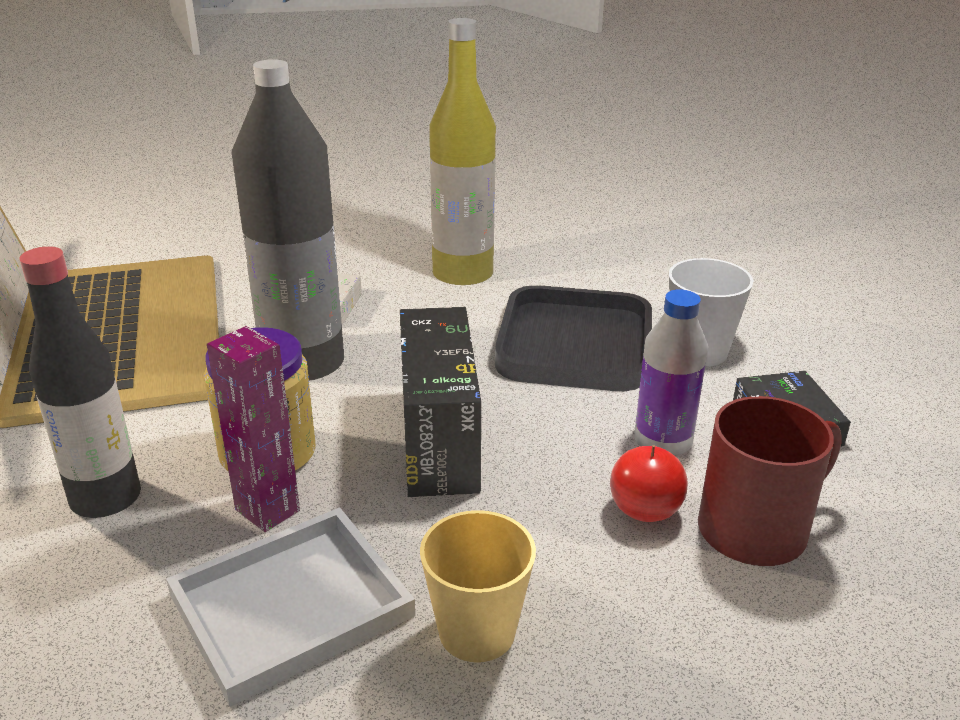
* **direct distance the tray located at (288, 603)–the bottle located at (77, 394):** 9 in.
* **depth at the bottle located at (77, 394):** 29 in.
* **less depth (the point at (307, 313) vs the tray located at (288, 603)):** The tray located at (288, 603).
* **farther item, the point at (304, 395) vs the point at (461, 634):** The point at (304, 395).
